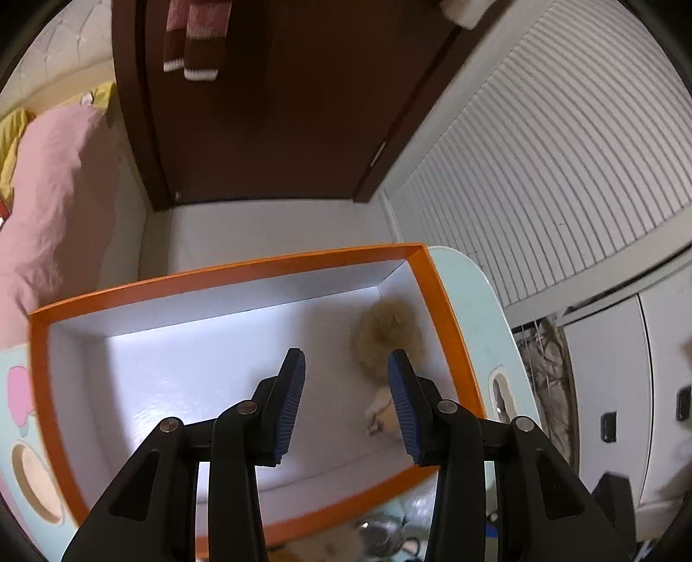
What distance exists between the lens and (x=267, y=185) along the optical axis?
2.591 feet

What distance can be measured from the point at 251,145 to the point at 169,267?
0.43 metres

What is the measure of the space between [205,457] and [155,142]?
75.5 cm

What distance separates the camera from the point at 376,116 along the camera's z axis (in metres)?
0.60

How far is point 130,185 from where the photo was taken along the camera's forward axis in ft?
1.67

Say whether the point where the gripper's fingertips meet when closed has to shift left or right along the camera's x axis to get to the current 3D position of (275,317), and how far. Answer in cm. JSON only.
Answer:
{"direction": "left", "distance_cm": 4.7}

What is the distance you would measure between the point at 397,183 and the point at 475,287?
718mm

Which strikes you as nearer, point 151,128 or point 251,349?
point 251,349

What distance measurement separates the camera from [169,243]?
0.71 m

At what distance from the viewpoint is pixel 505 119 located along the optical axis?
1.400 ft

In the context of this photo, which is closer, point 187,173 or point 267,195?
point 187,173

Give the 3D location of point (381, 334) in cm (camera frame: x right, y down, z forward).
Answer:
(2.4, 2.8, 16.9)

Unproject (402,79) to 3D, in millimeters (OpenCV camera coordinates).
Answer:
(138, -508, 479)

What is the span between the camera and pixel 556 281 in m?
0.39

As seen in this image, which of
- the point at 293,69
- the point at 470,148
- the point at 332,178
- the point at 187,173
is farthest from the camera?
the point at 332,178

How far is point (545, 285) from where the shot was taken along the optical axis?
1.374 ft

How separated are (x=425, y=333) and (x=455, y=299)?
0.303 feet

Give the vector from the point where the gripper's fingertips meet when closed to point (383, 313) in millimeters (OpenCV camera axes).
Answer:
(26, -20, 46)

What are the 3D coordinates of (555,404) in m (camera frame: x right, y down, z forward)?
(0.489, 0.264, 0.430)

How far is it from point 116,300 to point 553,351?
0.68 m

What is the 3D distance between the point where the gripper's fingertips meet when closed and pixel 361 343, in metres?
0.04

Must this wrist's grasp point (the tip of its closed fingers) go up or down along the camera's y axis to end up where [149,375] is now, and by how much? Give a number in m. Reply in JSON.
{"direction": "down", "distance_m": 0.020}

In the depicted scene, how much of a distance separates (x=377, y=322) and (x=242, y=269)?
0.09 m

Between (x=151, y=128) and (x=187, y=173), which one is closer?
(x=151, y=128)

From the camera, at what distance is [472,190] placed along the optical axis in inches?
22.52

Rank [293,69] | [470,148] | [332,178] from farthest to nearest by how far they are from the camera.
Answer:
[332,178] > [470,148] > [293,69]

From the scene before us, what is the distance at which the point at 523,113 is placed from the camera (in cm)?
37.7
